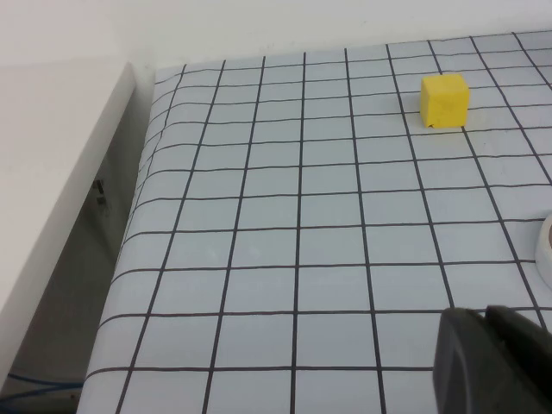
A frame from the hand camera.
Q1. What gripper opening do I need for the yellow cube @ (444, 99)?
A1. 0.041 m

